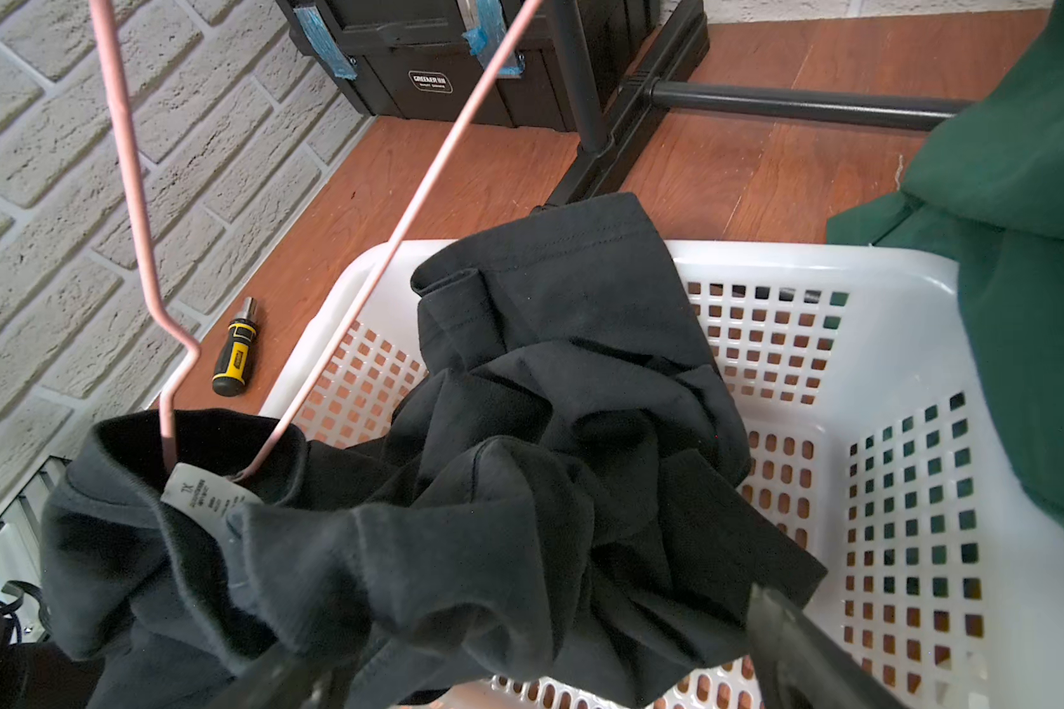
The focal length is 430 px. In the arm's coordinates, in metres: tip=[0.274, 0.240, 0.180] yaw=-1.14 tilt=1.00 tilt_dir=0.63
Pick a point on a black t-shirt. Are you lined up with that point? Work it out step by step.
Black t-shirt: pixel (561, 430)
Where the gripper would land if it went straight down: (628, 622)
Offset right in the picture ≈ -0.025 m
Offset up in the picture ≈ 0.079 m
Picture right, in the arm's axes = (cos(yaw), sin(yaw)) = (cos(-1.14), sin(-1.14)) = (0.418, -0.909)
Picture up, in the arm's axes = (-sin(yaw), cos(yaw)) = (0.909, 0.418)
Move = offset right × picture right + offset up × picture up = -0.025 × (0.418, -0.909) + 0.079 × (0.909, 0.418) = (0.061, 0.056) m
Goal = tip + move = (0.274, 0.240) + (0.061, 0.056) = (0.335, 0.296) m
Distance to move = √(0.061² + 0.056²) = 0.083 m
Lined up (within 0.02 m)? 0.083 ≥ 0.02, so no
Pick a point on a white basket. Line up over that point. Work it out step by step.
White basket: pixel (891, 277)
Where the gripper would land if it went straight down: (628, 622)
Offset right in the picture ≈ 0.123 m
Offset up in the picture ≈ 0.116 m
Picture right, in the arm's axes = (cos(yaw), sin(yaw)) = (cos(-1.14), sin(-1.14)) = (0.418, -0.909)
Picture up, in the arm's axes = (-sin(yaw), cos(yaw)) = (0.909, 0.418)
Move = offset right × picture right + offset up × picture up = 0.123 × (0.418, -0.909) + 0.116 × (0.909, 0.418) = (0.157, -0.063) m
Goal = tip + move = (0.274, 0.240) + (0.157, -0.063) = (0.431, 0.177) m
Distance to move = √(0.157² + (-0.063)²) = 0.169 m
Already lined up (within 0.02 m)? 0.169 ≥ 0.02, so no
